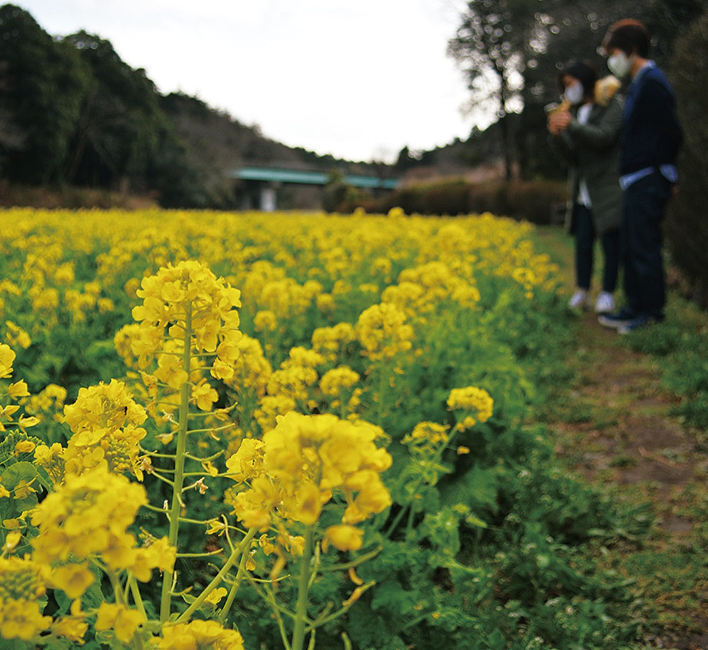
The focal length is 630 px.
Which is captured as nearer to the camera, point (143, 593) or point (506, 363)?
point (143, 593)

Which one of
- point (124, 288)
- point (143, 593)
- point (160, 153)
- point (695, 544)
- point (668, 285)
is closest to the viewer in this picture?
point (143, 593)

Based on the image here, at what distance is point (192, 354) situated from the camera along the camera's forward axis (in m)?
1.35

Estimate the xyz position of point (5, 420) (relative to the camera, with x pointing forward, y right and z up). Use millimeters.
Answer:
(1291, -710, -195)

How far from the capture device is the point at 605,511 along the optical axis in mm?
2840

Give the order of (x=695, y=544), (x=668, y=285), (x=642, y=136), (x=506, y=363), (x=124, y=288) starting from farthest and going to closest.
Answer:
(x=668, y=285) → (x=642, y=136) → (x=124, y=288) → (x=506, y=363) → (x=695, y=544)

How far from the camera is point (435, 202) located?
96.4 ft

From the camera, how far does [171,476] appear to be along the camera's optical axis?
230 cm

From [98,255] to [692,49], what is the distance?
6443 mm

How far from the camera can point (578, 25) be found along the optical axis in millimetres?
18016

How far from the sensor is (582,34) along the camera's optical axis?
19078 mm

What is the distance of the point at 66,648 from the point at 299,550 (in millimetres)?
376

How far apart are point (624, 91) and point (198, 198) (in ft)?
93.9

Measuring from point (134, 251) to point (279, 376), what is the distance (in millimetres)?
3124

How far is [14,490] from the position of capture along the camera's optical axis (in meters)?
1.16

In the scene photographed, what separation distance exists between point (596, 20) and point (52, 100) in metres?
22.8

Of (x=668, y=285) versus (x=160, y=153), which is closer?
(x=668, y=285)

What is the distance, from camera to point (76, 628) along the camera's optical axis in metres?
0.79

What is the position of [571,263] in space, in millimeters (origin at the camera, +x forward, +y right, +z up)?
(12586, 4318, 1230)

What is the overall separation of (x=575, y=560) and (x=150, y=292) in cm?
211

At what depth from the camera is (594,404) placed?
4355 mm

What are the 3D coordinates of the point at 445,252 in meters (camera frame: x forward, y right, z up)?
(5.50, 0.79, 0.62)

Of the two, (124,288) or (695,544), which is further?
(124,288)
